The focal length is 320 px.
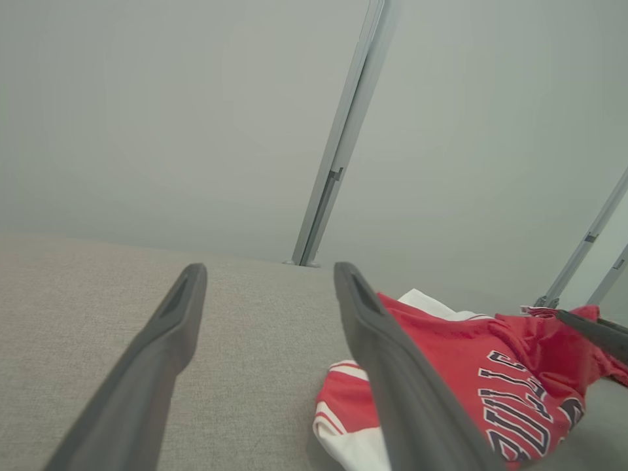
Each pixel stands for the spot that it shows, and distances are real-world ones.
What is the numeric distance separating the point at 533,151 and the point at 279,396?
105.5 cm

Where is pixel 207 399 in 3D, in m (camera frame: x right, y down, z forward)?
(-0.081, 0.127, 0.233)

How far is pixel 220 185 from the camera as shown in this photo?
0.717 m

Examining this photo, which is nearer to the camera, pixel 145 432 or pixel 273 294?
pixel 145 432

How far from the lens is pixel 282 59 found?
26.40 inches

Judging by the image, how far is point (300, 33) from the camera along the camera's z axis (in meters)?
0.665

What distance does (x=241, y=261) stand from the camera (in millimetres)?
491

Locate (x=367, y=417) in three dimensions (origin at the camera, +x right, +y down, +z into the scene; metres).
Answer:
(0.042, 0.143, 0.250)

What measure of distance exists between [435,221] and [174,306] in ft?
3.205

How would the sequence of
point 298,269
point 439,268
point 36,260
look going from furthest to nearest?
point 439,268 > point 298,269 > point 36,260

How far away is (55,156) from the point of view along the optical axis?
57.5cm

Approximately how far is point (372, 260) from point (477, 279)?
42.3cm

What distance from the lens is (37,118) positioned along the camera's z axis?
1.782ft

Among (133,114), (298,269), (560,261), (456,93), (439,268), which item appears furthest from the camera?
(560,261)

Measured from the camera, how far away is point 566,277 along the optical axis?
4.121 feet

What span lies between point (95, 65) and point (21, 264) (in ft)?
1.403

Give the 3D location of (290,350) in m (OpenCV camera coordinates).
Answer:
(-0.024, 0.115, 0.312)

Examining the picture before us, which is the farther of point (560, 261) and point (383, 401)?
point (560, 261)

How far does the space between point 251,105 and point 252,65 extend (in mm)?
77

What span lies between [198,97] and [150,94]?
0.092 meters

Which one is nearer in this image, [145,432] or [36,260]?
[145,432]

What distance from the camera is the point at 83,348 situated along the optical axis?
0.778 ft

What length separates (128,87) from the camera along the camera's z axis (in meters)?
0.585
